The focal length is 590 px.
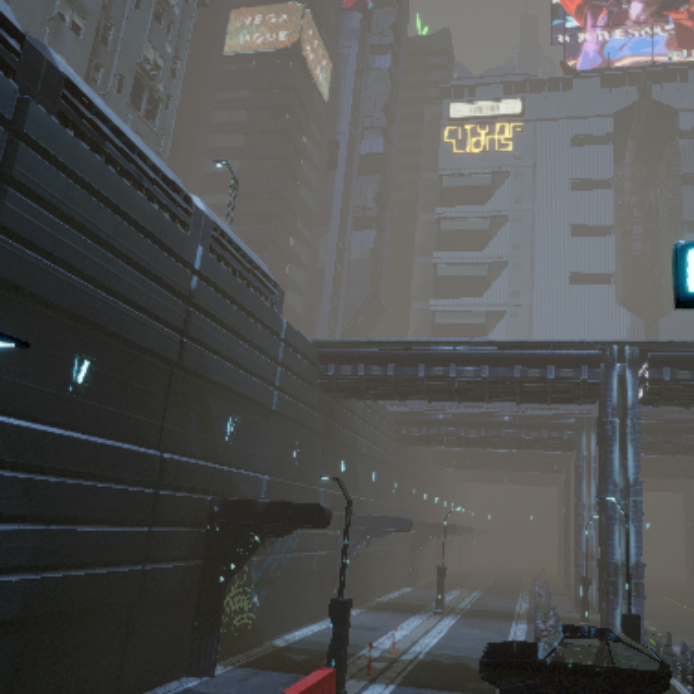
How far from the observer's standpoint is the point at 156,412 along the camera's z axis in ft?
52.8

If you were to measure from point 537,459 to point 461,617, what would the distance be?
2379 centimetres

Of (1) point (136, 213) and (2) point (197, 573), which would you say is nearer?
(1) point (136, 213)

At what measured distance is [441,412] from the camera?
38.3 m

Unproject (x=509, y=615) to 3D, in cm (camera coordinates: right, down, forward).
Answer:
(913, 1506, 3085)

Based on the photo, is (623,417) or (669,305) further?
(669,305)

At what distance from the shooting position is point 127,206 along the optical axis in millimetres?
14932

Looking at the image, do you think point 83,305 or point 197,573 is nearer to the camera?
point 83,305

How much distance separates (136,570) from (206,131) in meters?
56.1

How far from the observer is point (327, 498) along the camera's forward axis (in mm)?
27399

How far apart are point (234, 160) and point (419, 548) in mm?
41625

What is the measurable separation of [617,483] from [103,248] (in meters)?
18.5

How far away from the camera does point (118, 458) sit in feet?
47.2

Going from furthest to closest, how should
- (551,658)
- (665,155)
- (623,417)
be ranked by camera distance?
(665,155)
(623,417)
(551,658)

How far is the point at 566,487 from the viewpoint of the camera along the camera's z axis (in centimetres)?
4863

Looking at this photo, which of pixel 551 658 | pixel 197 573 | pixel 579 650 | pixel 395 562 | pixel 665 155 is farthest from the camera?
pixel 665 155

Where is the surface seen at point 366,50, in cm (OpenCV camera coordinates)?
(307, -3668, 7648)

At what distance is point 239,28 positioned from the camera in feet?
220

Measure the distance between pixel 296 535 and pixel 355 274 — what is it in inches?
1826

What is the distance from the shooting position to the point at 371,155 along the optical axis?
7198 cm

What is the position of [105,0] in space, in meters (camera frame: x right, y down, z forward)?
(-13.56, -19.91, 38.08)

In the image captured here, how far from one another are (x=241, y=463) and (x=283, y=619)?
7583mm

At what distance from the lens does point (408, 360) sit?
984 inches
